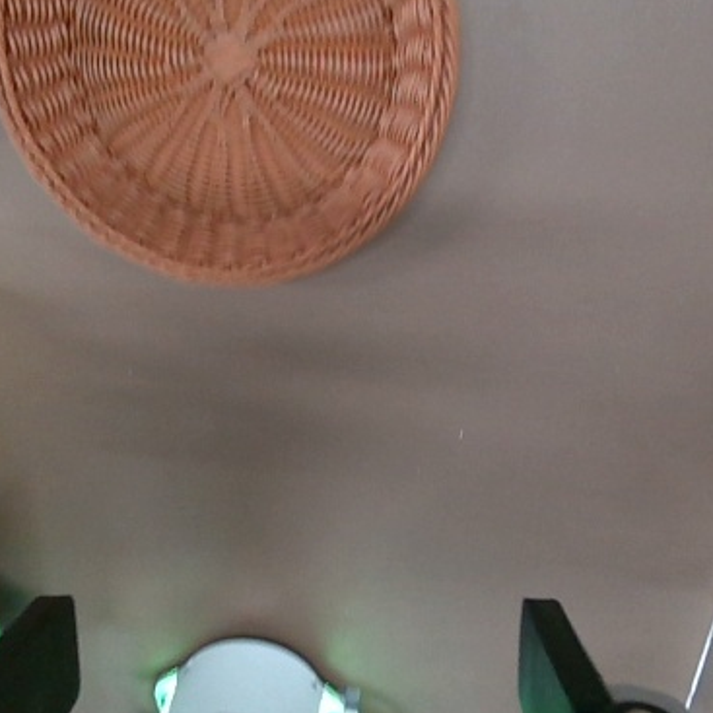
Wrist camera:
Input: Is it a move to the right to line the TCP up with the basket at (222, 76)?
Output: no
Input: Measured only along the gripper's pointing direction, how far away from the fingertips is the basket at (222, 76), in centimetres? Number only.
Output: 38.2
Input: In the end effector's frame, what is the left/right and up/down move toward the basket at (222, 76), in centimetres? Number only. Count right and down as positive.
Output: (-7.9, -18.9)
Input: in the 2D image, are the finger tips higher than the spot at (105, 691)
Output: yes
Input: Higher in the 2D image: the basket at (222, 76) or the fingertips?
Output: the basket at (222, 76)
